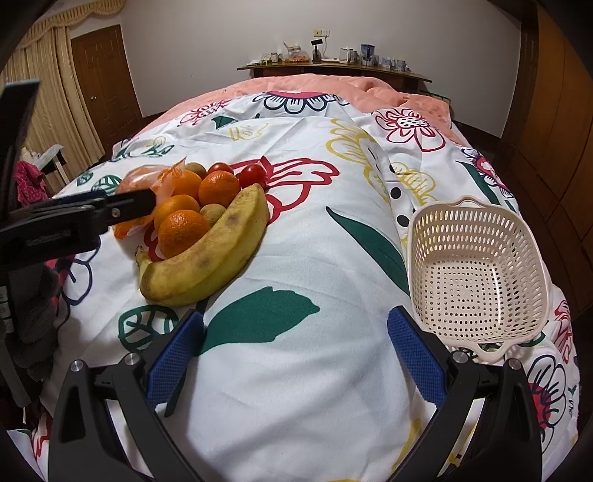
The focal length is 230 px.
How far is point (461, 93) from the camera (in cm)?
174.8
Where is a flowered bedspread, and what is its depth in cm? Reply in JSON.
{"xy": [299, 389], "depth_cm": 7.4}
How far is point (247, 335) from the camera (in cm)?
9.4
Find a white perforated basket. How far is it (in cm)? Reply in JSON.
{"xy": [478, 281], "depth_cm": 21.4}
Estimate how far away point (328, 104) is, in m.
0.41
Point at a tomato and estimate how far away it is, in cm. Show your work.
Location: (254, 173)
Opposite edges: (238, 175), (267, 176)
Size in the image = sqrt((267 - 238)**2 + (176 - 175)**2) = 29 px
True size ~ 2.6 cm
Depth = focal length * true size / size in the image = 230 * 2.6 / 29 = 20.6 cm
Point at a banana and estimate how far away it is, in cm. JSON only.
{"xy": [186, 278], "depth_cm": 11.5}
